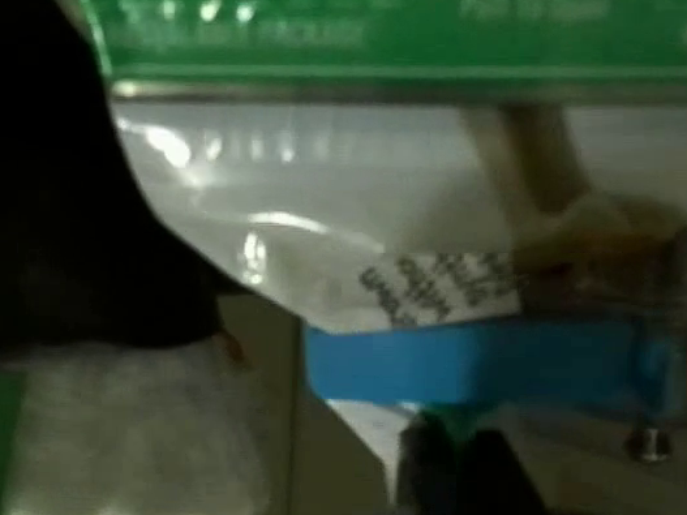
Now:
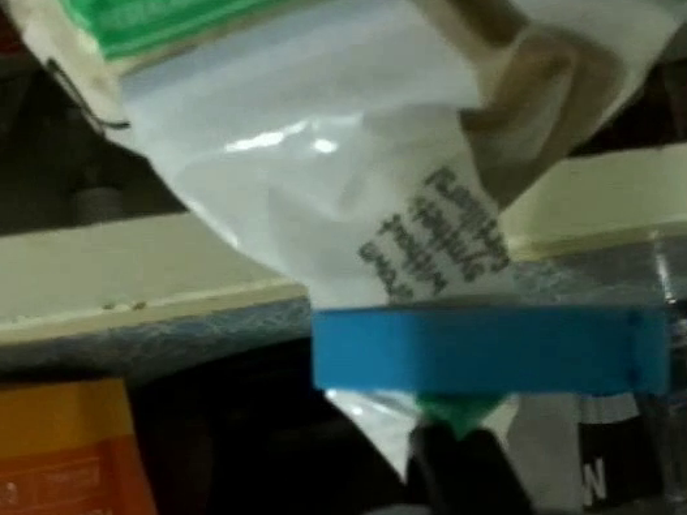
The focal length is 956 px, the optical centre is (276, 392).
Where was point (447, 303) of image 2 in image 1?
moved
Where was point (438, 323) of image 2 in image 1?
moved
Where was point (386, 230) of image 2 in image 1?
moved
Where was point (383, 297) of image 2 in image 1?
moved
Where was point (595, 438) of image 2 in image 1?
hidden
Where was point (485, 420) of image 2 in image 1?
moved
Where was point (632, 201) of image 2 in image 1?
out of view
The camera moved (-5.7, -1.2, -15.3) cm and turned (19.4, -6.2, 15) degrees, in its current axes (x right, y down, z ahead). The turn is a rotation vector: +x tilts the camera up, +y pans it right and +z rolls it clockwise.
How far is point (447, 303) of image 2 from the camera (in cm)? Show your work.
Same point in image 1: it moved, so can't triangulate
Depth by eye ~ 15.4 cm
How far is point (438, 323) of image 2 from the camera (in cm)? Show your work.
Same point in image 1: it moved, so can't triangulate
Depth by eye ~ 15.4 cm
